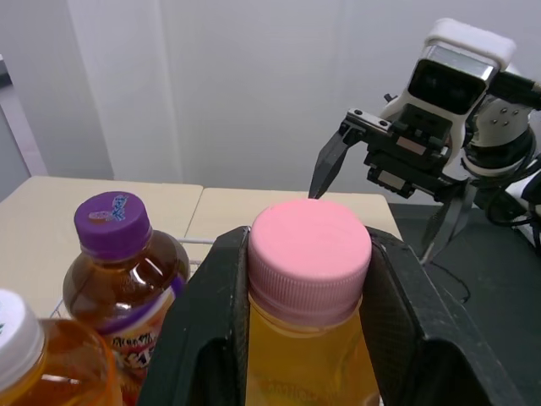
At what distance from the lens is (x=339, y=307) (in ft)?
0.257

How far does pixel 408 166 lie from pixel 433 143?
2.6 cm

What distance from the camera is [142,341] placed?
17.4 cm

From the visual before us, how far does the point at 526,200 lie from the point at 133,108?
0.860 meters

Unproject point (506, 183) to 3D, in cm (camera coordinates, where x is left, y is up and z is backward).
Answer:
(-22.2, 2.0, -31.0)

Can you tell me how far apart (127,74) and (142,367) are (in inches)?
32.01

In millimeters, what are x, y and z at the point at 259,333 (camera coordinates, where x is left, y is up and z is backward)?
(3, -35, -90)

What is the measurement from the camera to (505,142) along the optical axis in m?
0.281

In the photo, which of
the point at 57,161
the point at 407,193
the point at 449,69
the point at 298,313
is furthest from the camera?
the point at 57,161

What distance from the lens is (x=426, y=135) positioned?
0.209 m

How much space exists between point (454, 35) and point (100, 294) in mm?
223

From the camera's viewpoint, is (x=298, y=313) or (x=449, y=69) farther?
(x=449, y=69)

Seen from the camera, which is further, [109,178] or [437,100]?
[109,178]

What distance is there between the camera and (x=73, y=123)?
0.768 metres

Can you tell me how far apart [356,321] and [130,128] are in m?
0.912

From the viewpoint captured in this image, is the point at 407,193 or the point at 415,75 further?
the point at 407,193

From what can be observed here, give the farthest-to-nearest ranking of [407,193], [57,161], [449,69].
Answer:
[57,161] → [407,193] → [449,69]

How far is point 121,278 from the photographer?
0.160 meters

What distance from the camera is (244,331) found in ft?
0.224

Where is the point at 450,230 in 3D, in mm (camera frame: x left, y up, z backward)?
(-104, -15, -191)

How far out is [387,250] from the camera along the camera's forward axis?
7.8 cm

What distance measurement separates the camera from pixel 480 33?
0.574ft

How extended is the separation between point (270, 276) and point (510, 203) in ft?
1.190
